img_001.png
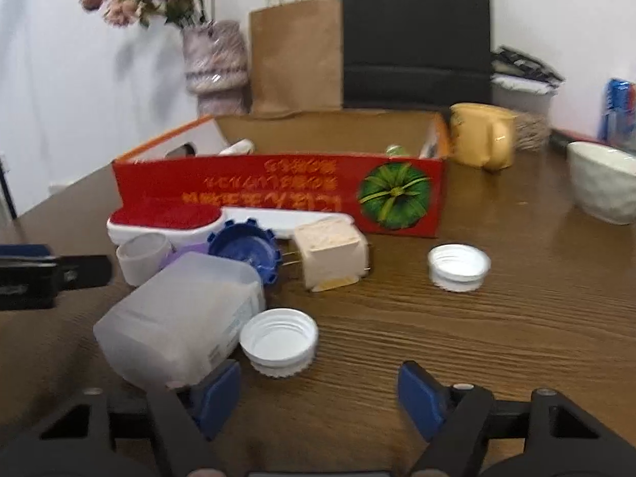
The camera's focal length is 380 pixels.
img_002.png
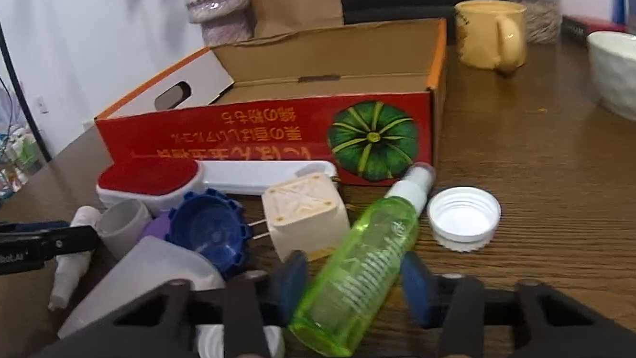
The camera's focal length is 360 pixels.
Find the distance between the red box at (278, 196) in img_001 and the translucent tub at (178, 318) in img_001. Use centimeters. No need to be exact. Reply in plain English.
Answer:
Measured point to point, the red box at (278, 196) in img_001 and the translucent tub at (178, 318) in img_001 are 17 cm apart.
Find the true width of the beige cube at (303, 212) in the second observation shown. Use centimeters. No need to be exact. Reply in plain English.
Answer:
The beige cube at (303, 212) in the second observation shown is roughly 4 cm across.
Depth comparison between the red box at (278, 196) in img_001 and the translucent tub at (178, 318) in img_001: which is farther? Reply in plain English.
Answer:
When the red box at (278, 196) in img_001 and the translucent tub at (178, 318) in img_001 are compared by camera distance, the farther is the red box.
